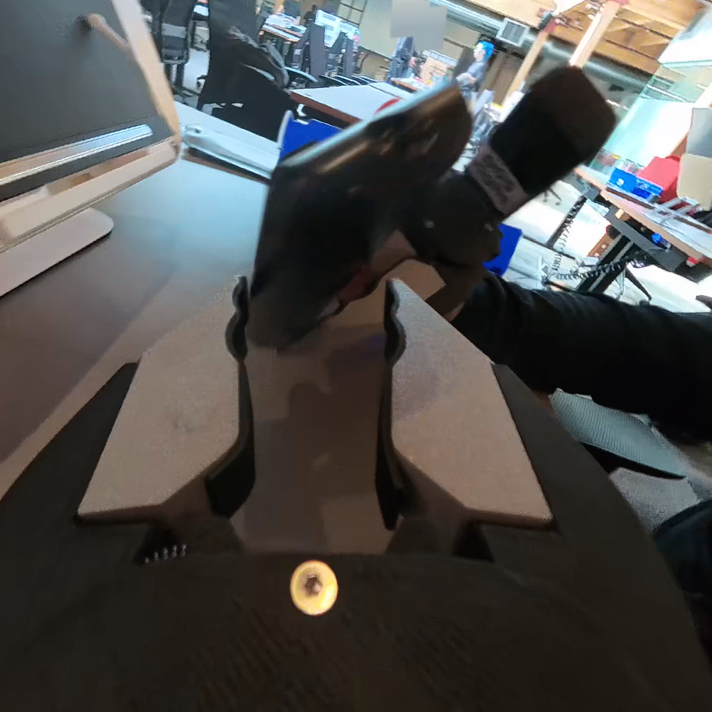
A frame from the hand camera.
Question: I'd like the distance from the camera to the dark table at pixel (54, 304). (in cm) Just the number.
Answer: 24.6

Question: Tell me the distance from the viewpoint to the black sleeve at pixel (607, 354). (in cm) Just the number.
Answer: 38.8

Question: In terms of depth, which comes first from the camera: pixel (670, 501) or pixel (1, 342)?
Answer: pixel (1, 342)

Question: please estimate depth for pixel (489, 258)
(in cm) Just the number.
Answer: 23.8

